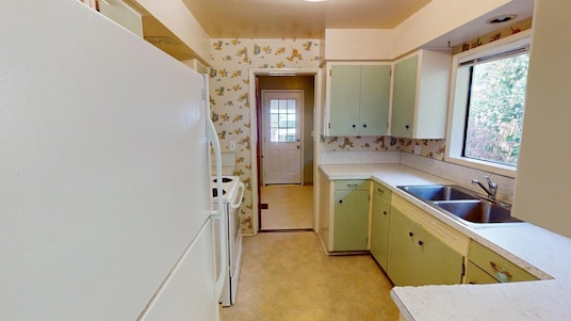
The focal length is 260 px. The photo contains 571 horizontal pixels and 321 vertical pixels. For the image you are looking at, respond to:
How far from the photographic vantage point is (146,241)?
2.04 feet

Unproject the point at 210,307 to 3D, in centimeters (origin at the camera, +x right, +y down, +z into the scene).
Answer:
(-34, 67, 120)

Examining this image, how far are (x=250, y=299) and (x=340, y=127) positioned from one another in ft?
6.18

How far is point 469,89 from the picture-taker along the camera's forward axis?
2.29 m

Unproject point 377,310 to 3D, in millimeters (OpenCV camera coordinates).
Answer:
(703, 1145, 2027)

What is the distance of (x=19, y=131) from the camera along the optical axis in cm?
32

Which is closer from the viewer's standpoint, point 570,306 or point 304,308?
point 570,306

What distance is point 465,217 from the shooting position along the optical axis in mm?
1907

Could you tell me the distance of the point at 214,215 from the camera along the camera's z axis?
123 cm

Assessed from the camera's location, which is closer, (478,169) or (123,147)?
(123,147)

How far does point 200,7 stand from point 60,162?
228 centimetres

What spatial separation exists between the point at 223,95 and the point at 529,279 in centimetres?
296

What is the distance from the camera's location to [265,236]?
3.32 metres

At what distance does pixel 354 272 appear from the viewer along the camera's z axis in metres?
2.52

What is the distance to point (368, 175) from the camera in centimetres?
265

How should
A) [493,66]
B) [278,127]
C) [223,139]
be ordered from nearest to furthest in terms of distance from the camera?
[493,66] < [223,139] < [278,127]

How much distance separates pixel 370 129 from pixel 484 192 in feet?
3.98

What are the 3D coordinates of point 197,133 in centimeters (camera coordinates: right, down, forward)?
(-35, -11, 104)

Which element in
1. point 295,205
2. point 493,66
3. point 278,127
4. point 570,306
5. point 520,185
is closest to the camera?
point 520,185

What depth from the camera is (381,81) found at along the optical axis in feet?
9.27

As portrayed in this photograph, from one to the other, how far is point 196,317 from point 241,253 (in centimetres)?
183

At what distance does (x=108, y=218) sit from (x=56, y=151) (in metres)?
0.16

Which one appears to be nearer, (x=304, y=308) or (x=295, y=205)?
(x=304, y=308)
